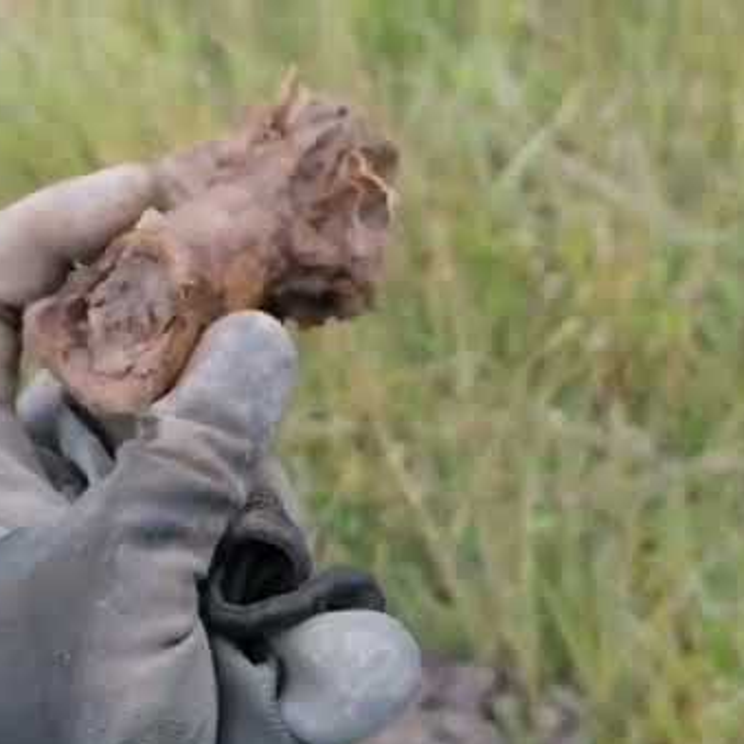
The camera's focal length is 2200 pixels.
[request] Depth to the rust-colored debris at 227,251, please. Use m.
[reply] 0.494 metres
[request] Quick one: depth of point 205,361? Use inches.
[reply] 18.9 inches
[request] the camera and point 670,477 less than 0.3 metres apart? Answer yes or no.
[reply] no
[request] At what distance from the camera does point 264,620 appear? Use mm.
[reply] 494 millimetres
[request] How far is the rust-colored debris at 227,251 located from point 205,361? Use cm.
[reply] 2.9 centimetres
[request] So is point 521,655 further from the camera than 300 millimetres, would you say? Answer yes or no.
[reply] yes
